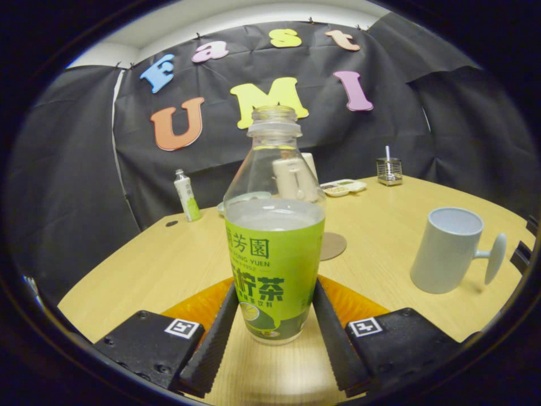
> Of the round brown coaster near (332, 246) and the point at (173, 247), which is a longer way from the camera?
In this photo, of the round brown coaster near (332, 246) and the point at (173, 247), the more distant one is the point at (173, 247).
> The green label near (274, 248) vs the light wooden tabletop near (147, 270): is the first one farther from the camera? Yes or no?
No
> Need to know the nearer one: the point at (358, 178) or the point at (313, 242).
From the camera's viewpoint, the closer of the point at (358, 178) and the point at (313, 242) is the point at (313, 242).
> What's the depth to the point at (252, 220)?
The z-distance from the camera to the point at (252, 220) is 9.4 centimetres.
> Guess how far the point at (132, 276) is from the lens.
The point at (132, 276) appears at a camera distance of 27.6 centimetres.
> How far is the point at (267, 199) from me, looking through this camera?
The point at (267, 199) is at a depth of 9.6 centimetres.
> What's the depth of the point at (219, 117) in this frame?
The point at (219, 117) sits 73.6 centimetres from the camera.
